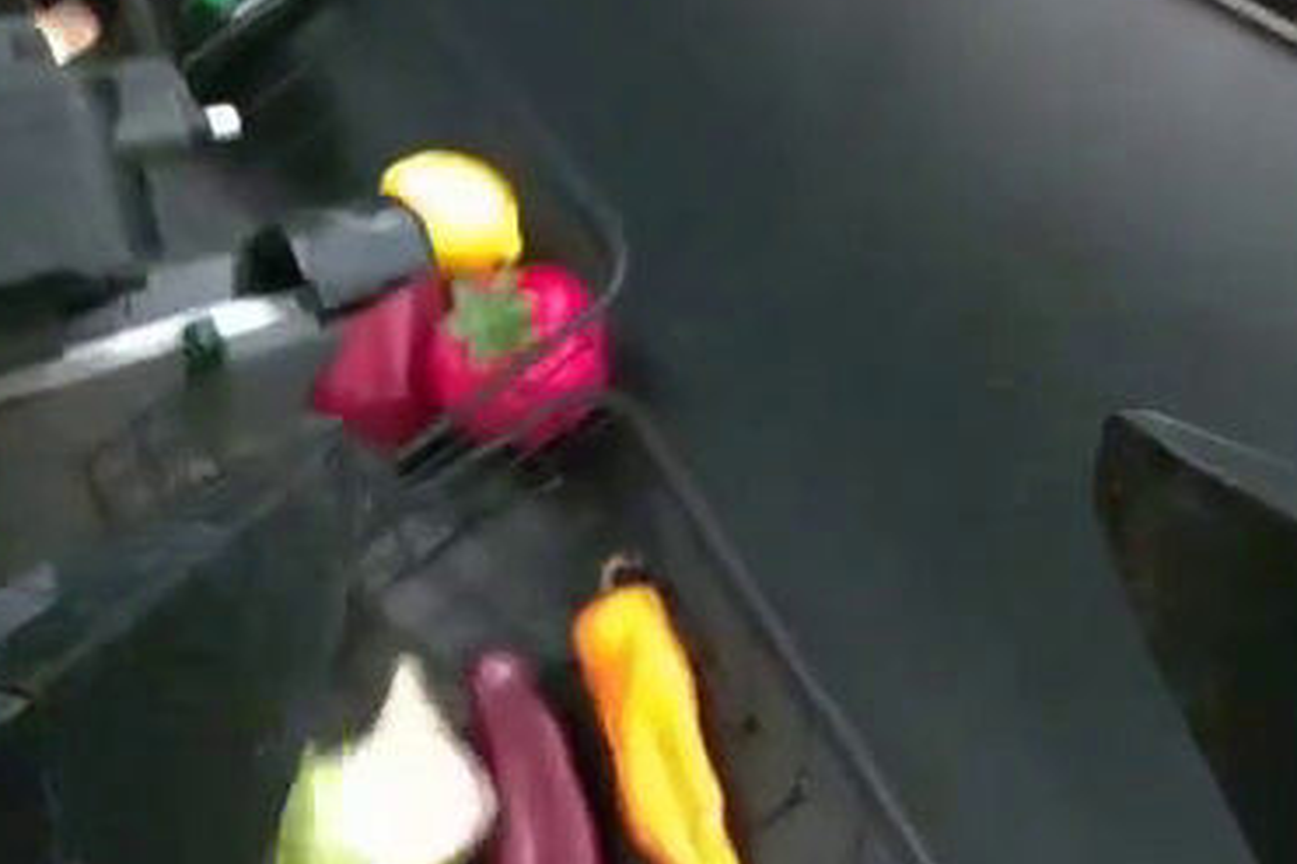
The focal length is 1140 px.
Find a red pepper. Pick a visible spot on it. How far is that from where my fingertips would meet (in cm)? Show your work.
Where the fingertips would meet: at (751, 463), depth: about 10.9 cm
Red pepper: at (526, 302), depth: about 43.9 cm
Forward = object depth - fingertip depth = 43.9 - 10.9 = 33.0 cm
Right of the fingertips: about -5.5 cm
Down from the fingertips: about -0.6 cm
Straight-line distance = sqrt(forward^2 + right^2 + down^2) = sqrt(33.0^2 + (-5.5)^2 + (-0.6)^2) = 33.5 cm
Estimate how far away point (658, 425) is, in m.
0.476
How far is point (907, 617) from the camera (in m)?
0.410
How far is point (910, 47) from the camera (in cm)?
53.9
